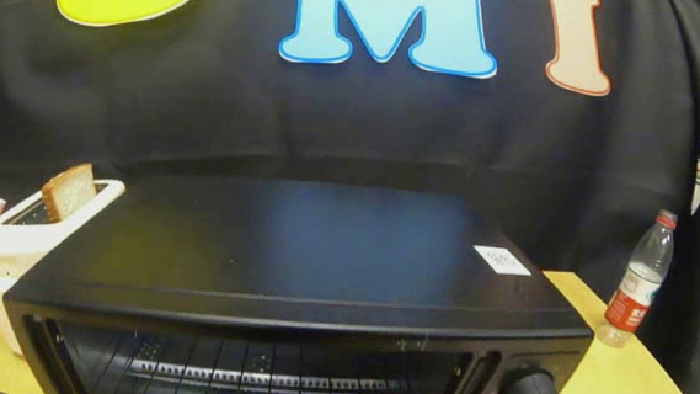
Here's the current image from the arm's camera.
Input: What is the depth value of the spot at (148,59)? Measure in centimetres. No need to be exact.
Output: Roughly 53 centimetres from the viewpoint.
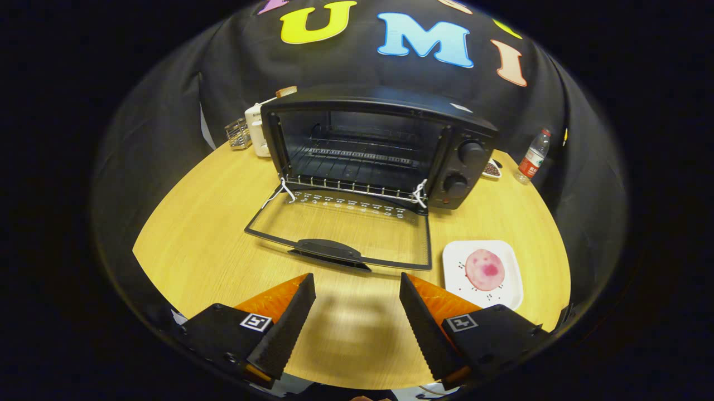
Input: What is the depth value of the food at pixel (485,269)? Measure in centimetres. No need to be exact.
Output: Roughly 20 centimetres from the viewpoint.
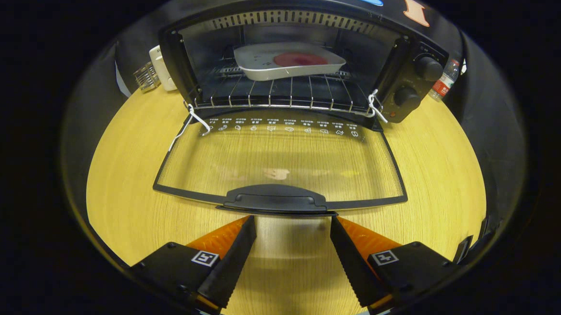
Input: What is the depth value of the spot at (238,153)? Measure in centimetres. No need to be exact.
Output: Roughly 18 centimetres from the viewpoint.
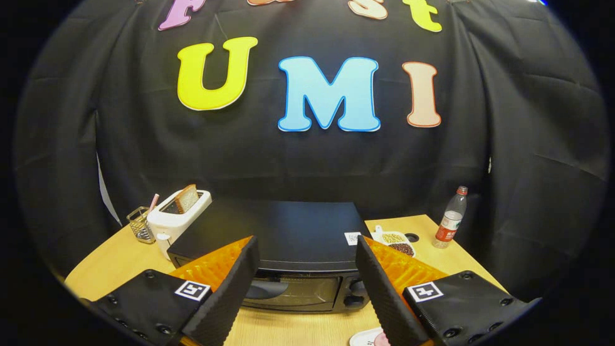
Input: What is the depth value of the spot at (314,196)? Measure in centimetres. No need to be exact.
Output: Roughly 71 centimetres from the viewpoint.
